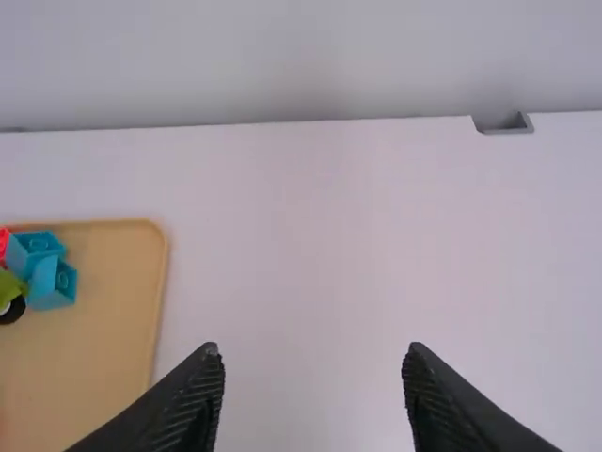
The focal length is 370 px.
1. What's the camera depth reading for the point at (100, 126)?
435 millimeters.
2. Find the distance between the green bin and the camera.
Not in view.
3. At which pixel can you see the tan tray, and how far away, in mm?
(108, 358), 284 millimeters
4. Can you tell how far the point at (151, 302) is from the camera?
305 millimeters.
